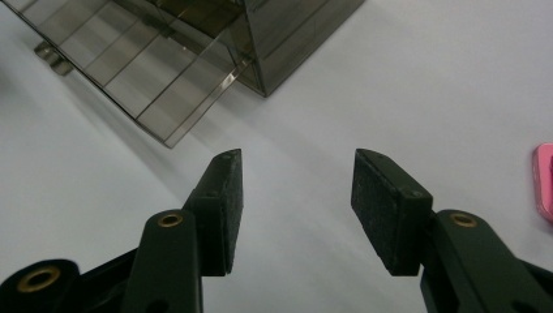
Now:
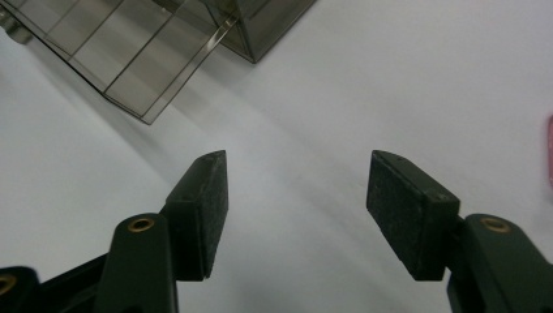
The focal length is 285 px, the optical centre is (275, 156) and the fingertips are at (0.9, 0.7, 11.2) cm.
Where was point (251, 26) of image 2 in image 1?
[264, 65]
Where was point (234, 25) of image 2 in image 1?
[249, 64]
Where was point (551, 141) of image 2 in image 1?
[535, 172]
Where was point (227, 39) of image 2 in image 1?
[243, 76]
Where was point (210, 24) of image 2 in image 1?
[229, 63]
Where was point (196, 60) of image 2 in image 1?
[214, 94]
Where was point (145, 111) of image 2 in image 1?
[167, 137]
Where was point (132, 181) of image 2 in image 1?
[148, 201]
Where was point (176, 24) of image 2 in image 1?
[200, 63]
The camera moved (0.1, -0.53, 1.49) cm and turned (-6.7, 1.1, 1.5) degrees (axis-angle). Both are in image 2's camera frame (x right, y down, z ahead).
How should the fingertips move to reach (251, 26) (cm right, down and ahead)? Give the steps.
Match in image 1: (264, 65)
Lens distortion: small
Without the rotation = (264, 65) rotated by (6.7, -1.1, -1.5) degrees = (255, 27)
Parallax in x = 255 − 251 = 4 px, too small to triangulate
Depth ≈ 15.9 cm
Right of the camera = (x − centre x) × depth / focal length = (251 − 275) × 15.9 / 285 = -1.3 cm
Down from the camera = (y − centre y) × depth / focal length = (26 − 156) × 15.9 / 285 = -7.3 cm
Offset = (right, down, depth) − fingertips = (-1.3, -7.3, 15.9) − (0.9, 0.7, 11.2) = (-2.2, -8.0, 4.7) cm
Is that point where the fingertips would close? no
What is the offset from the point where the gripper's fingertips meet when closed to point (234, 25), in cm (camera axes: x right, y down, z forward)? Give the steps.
Match in image 1: (249, 64)
Lens distortion: small
Without the rotation = (249, 64) rotated by (6.7, -1.1, -1.5) degrees = (239, 26)
Parallax in x = 239 − 234 = 5 px, too small to triangulate
Depth ≈ 15.5 cm
Right of the camera = (x − centre x) × depth / focal length = (234 − 275) × 15.5 / 285 = -2.2 cm
Down from the camera = (y − centre y) × depth / focal length = (25 − 156) × 15.5 / 285 = -7.1 cm
Offset = (right, down, depth) − fingertips = (-2.2, -7.1, 15.5) − (0.9, 0.7, 11.2) = (-3.1, -7.8, 4.3) cm
Is that point where the fingertips would close? no
